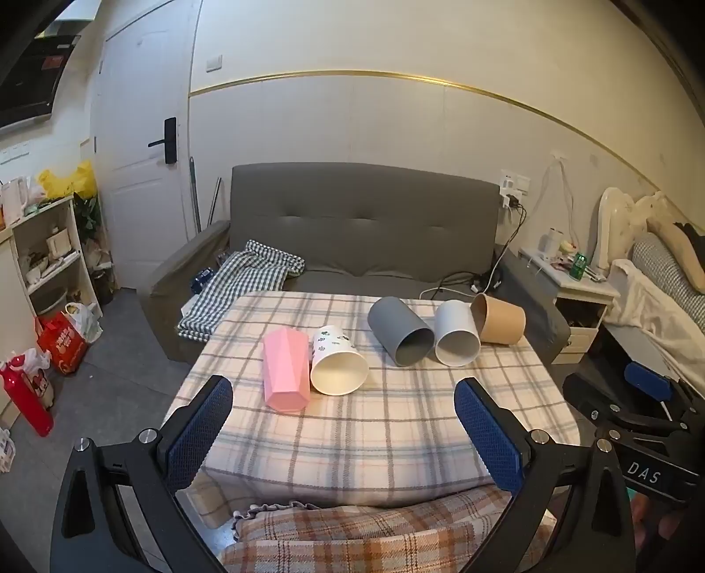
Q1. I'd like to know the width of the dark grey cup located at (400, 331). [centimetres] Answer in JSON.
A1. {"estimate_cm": 6.8}

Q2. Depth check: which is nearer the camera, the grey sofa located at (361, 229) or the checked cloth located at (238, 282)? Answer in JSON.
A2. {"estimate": "checked cloth"}

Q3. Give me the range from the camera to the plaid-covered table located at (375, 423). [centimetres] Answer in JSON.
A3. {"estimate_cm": 30.4}

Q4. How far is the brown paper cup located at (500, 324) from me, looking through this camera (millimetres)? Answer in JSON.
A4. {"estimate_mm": 398}

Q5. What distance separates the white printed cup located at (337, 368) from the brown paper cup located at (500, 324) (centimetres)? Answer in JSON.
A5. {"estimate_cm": 28.0}

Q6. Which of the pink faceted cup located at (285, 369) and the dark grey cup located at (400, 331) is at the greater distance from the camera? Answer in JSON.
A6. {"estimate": "dark grey cup"}

